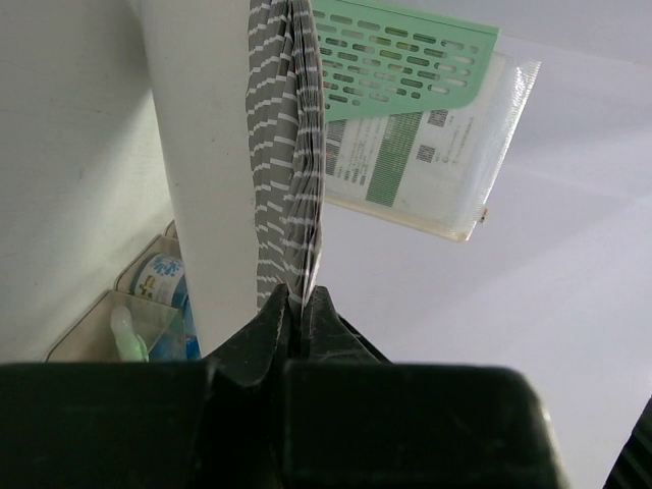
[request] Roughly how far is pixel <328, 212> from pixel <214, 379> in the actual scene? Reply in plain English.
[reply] My estimate is 89.1 cm.
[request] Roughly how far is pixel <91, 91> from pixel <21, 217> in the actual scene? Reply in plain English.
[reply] My estimate is 8.6 cm.
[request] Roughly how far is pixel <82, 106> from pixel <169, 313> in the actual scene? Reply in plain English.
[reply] My estimate is 16.2 cm.
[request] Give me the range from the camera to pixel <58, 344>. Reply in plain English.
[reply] 27.1 cm.
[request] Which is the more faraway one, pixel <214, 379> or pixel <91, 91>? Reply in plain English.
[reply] Pixel <91, 91> lies farther out.
